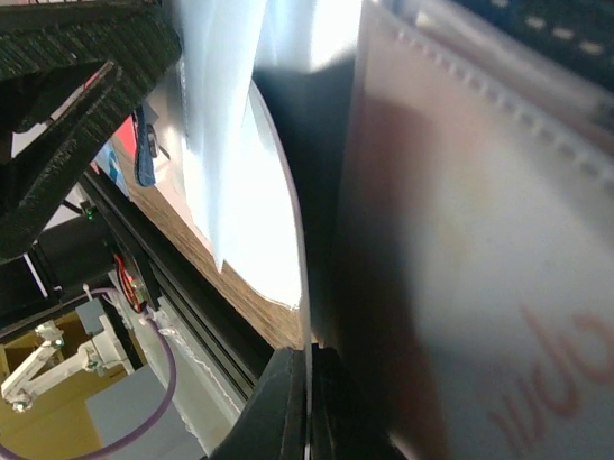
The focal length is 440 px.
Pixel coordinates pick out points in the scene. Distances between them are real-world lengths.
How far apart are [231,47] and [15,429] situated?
4815 millimetres

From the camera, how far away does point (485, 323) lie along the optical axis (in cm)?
6.8

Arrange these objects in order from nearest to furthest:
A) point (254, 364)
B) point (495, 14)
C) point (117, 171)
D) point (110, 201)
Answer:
1. point (495, 14)
2. point (254, 364)
3. point (117, 171)
4. point (110, 201)

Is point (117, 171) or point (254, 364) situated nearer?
point (254, 364)

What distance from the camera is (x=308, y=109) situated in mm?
79

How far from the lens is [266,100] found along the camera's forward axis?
0.088 meters

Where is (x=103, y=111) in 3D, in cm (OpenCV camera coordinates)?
(-5.1, -3.0, 10.7)

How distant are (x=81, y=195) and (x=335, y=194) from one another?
1.469 feet

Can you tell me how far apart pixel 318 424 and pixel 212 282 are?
6.45 inches

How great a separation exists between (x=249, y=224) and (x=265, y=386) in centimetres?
5.8

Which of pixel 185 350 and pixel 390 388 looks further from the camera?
pixel 185 350

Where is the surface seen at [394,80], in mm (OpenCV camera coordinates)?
(12, -21, 60)

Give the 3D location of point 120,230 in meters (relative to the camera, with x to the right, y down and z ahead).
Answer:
(-0.161, 0.000, 0.374)

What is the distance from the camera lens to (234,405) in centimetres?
30.8

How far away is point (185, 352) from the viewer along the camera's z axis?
0.384 metres

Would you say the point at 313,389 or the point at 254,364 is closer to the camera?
the point at 313,389

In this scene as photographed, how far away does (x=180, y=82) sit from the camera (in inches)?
4.97

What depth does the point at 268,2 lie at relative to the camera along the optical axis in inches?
2.94

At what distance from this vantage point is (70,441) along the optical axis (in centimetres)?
367.9

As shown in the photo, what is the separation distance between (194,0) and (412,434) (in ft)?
0.387

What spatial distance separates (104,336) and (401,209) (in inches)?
57.31

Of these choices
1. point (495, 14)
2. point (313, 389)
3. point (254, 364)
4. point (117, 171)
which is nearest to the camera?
point (495, 14)

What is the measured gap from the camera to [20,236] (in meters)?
0.119
